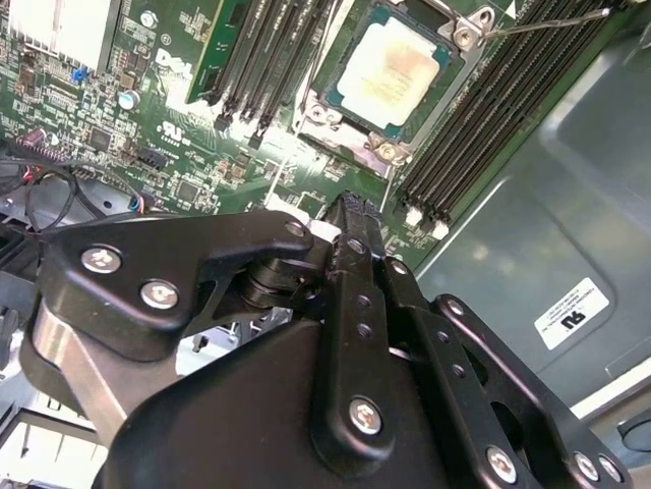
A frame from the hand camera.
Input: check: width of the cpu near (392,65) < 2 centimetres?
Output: no
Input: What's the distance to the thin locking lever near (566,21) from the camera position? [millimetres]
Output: ~195 millimetres
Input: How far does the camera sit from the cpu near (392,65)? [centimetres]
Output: ~20.6 centimetres
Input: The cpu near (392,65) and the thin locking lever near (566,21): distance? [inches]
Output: ~3.4 inches
